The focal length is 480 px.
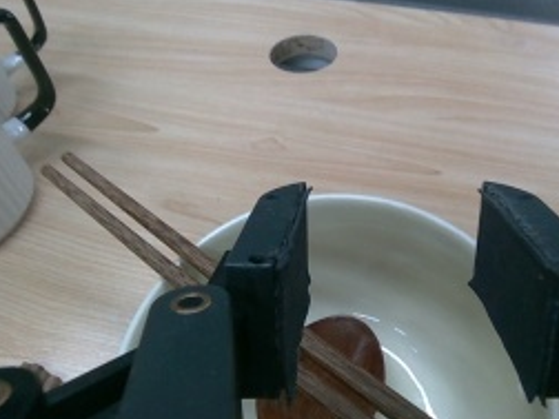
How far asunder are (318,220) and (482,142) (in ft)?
0.496

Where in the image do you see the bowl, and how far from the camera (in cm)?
[407, 247], 16.9 cm

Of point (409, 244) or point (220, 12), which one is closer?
point (409, 244)

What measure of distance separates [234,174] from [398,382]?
14.8 cm

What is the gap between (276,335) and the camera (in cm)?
7.5

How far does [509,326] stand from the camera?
8.3 cm

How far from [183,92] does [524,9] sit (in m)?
1.478

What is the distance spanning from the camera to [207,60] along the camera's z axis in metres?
0.357

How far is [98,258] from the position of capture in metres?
0.255

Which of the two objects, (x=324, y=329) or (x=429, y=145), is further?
(x=429, y=145)

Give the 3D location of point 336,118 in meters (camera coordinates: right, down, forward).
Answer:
(0.037, -0.058, 0.301)

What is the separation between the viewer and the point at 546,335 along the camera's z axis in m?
0.069

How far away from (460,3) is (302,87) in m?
1.414

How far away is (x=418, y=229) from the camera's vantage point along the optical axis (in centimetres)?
16.2

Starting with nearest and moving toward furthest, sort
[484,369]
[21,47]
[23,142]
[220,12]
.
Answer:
[484,369]
[21,47]
[23,142]
[220,12]

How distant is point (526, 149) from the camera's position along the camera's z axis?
26.5cm

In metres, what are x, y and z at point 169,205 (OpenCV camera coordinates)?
(-0.058, -0.003, 0.272)

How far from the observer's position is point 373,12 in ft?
1.243
